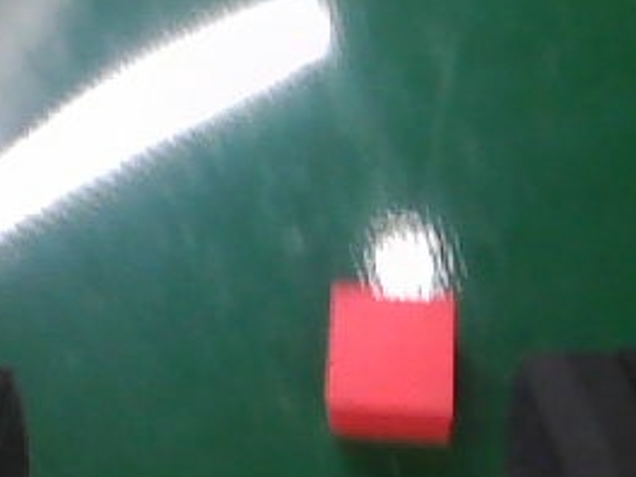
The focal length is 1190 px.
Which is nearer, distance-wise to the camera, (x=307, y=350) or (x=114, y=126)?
(x=307, y=350)

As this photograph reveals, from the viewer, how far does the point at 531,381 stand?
0.113 meters

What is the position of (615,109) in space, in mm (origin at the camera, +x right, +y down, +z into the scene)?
(101, -44, 408)

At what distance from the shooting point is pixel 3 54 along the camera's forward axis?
1.418ft

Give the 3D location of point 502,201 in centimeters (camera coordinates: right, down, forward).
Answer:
(6.1, -1.2, 39.7)

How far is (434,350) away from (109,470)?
10.6 cm

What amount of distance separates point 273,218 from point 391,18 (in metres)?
0.090

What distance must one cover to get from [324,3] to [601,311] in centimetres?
14.9

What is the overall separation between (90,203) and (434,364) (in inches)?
5.37

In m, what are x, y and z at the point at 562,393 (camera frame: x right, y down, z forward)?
(0.022, 0.014, 0.110)

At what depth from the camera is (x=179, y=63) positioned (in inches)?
16.78

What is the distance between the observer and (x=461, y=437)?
1.199 ft

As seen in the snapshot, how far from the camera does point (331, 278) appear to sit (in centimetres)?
38.8

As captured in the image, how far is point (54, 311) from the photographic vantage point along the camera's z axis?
15.27 inches

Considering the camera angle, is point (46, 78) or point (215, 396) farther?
point (46, 78)

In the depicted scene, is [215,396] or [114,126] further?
[114,126]

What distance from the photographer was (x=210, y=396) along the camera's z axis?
14.70 inches

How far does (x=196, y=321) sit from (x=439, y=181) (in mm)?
94

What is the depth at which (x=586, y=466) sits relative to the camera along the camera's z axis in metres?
0.101

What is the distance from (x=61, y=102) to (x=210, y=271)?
88 mm

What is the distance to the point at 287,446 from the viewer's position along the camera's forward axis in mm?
366
